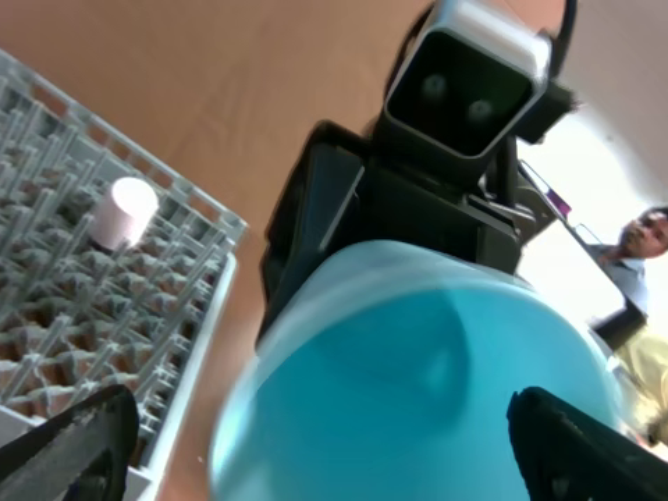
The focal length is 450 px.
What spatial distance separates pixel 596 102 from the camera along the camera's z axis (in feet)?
10.73

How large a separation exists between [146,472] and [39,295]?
26.8 cm

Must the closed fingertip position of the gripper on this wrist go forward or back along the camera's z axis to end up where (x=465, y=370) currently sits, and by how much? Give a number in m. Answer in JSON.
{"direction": "forward", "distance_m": 0.032}

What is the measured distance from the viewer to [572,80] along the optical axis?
3.21 meters

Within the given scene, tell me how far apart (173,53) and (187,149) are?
7.15 inches

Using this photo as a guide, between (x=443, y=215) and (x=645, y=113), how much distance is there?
3.94m

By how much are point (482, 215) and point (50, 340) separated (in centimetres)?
45.4

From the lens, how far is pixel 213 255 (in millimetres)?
775

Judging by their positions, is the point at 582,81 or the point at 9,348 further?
the point at 582,81

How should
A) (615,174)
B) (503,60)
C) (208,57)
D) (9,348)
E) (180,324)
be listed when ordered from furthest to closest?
(615,174) > (208,57) > (180,324) > (9,348) > (503,60)

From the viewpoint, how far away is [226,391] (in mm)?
632

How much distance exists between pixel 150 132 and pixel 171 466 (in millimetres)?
651

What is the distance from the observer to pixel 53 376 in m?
0.48

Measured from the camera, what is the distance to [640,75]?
318.1 cm

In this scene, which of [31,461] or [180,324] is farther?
[180,324]

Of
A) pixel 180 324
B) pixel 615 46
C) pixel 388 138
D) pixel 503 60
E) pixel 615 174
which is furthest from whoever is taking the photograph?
pixel 615 174

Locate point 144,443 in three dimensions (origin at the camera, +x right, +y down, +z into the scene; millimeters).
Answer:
(-210, 213, 494)

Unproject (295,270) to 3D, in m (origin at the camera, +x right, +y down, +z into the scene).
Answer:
(-0.012, 0.006, 0.137)

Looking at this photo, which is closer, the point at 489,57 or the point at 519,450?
the point at 519,450

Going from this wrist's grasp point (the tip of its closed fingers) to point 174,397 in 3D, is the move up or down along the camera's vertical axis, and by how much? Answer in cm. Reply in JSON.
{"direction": "down", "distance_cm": 14.1}

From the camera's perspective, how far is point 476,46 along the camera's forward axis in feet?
0.50

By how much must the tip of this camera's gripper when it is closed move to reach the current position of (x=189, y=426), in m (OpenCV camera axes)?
(-0.176, 0.184, 0.458)

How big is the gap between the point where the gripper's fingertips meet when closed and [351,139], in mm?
129

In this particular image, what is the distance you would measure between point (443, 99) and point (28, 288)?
20.85 inches

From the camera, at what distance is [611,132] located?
3.37 m

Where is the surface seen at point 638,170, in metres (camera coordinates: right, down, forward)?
(2.336, -0.615, 3.479)

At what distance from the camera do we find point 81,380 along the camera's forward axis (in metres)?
0.48
